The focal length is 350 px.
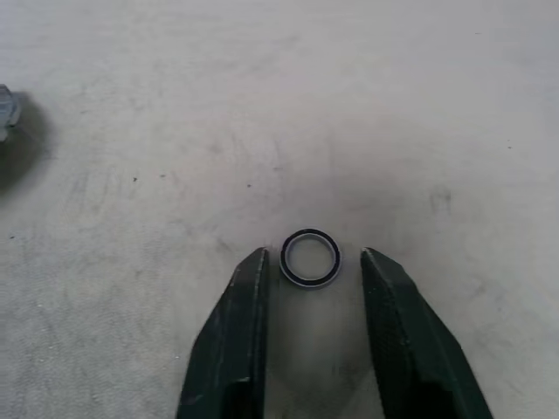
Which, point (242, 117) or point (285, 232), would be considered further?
point (242, 117)

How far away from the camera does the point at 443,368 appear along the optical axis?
63 mm

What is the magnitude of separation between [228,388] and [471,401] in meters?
0.042

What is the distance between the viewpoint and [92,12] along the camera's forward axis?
0.183 metres

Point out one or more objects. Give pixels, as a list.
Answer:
- small dark-rimmed ring [310,259]

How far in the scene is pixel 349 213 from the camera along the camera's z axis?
0.115 metres

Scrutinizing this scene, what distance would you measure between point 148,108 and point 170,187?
0.042m

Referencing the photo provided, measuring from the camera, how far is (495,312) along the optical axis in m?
0.101

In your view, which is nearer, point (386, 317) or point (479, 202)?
point (386, 317)

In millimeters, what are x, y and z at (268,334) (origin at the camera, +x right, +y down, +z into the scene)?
(-2, 35, 97)

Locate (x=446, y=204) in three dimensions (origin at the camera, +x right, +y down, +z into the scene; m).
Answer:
(0.059, -0.002, 0.119)

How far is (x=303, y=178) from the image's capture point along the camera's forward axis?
0.123 meters

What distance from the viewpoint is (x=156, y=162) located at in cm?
12.7

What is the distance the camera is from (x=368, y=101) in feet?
0.471

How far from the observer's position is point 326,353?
0.094 m

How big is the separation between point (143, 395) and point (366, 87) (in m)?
0.137

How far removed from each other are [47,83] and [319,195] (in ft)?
0.425

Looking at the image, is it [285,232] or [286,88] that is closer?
[285,232]
